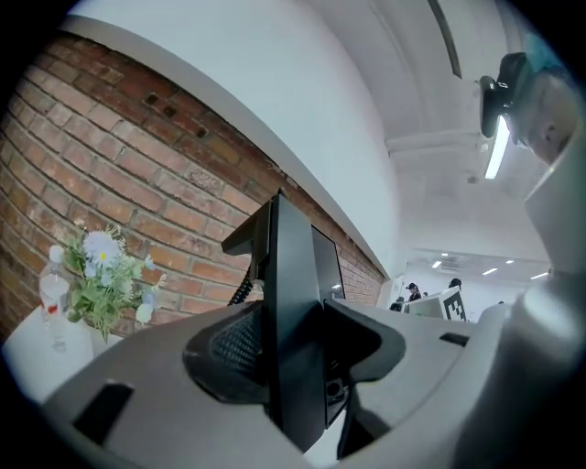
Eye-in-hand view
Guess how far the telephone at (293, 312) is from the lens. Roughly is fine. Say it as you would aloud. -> eight centimetres
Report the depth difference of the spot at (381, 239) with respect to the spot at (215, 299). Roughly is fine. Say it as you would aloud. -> eighty centimetres
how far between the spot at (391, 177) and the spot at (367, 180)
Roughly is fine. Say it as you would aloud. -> one hundred seven centimetres
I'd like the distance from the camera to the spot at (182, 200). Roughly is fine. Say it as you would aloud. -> thirty centimetres
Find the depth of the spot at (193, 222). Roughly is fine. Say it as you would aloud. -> thirty-three centimetres
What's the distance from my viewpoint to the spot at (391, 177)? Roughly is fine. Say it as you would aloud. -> one hundred forty-nine centimetres
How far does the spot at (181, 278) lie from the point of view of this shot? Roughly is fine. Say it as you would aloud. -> thirty-one centimetres
